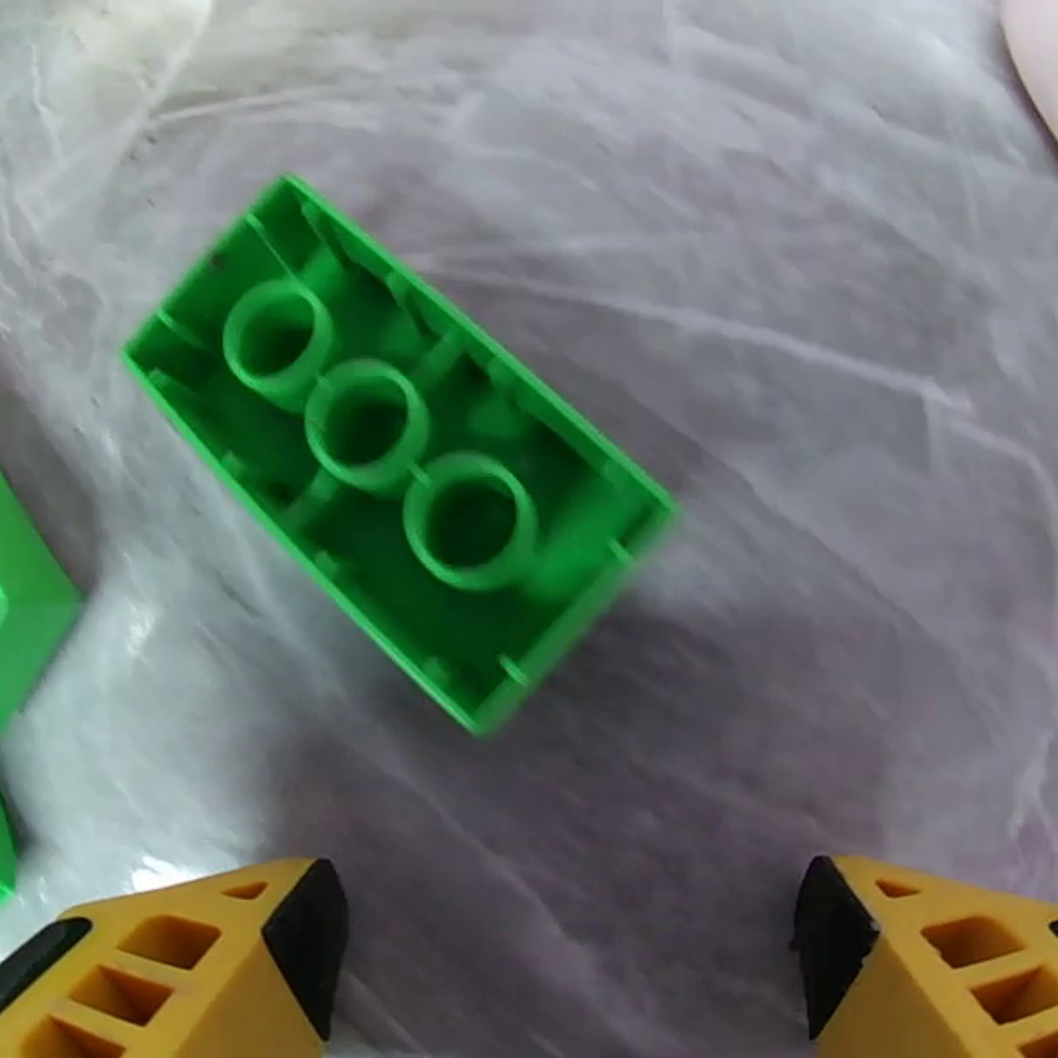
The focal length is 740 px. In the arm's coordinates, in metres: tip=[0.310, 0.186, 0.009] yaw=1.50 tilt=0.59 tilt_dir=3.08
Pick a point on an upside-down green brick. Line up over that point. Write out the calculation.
Upside-down green brick: at (397, 453)
Spot straight below the gripper: (579, 891)
Gap right in the image ~ -0.020 m
Gap up in the image ~ 0.055 m
Image right, in the arm's axes = (cos(yaw), sin(yaw)) = (cos(1.50), sin(1.50)) = (0.071, 0.997)
Image up, in the arm's axes = (-sin(yaw), cos(yaw)) = (-0.997, 0.071)
Move = gap right * image right + gap up * image up = -0.020 * (0.071, 0.997) + 0.055 * (-0.997, 0.071) = (-0.056, -0.016) m
Goal = tip + move = (0.310, 0.186) + (-0.056, -0.016) = (0.254, 0.170) m
Length of the move = sqrt((-0.056)**2 + (-0.016)**2) = 0.058 m
Lined up before the move (within 0.02 m)? 0.058 >= 0.02, so no
